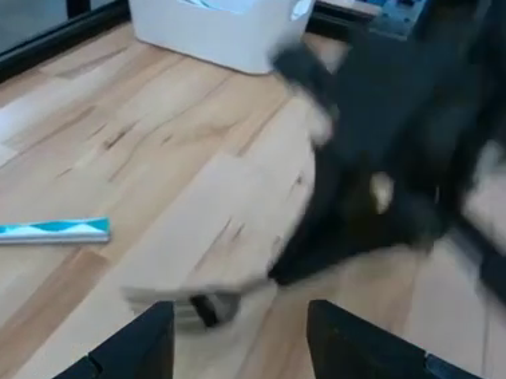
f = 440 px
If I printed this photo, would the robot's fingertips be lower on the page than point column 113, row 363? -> no
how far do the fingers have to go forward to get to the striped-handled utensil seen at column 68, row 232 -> 17.2 cm
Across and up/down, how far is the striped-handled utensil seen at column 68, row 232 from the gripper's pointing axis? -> left 9.8 cm, down 3.3 cm
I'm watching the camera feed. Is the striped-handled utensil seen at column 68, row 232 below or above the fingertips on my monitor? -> above
